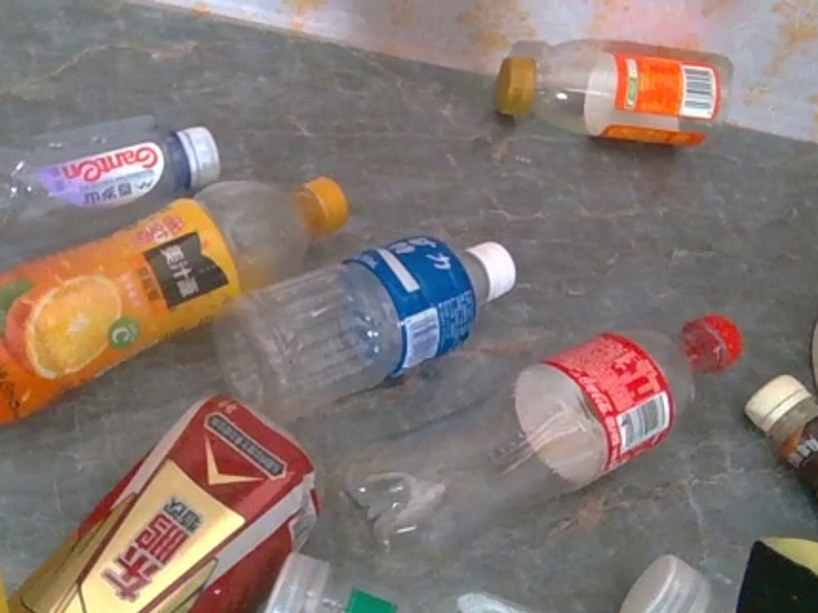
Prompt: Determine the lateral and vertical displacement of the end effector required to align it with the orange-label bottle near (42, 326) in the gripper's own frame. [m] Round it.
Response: Left: 0.14 m, down: 0.07 m.

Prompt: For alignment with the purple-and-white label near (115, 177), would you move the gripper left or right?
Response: Left.

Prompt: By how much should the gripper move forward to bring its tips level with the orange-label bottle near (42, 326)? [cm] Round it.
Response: 20 cm.

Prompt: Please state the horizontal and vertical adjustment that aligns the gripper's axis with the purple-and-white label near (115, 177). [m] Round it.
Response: Left: 0.13 m, down: 0.04 m.

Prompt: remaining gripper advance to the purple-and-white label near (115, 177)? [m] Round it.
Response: 0.30 m.

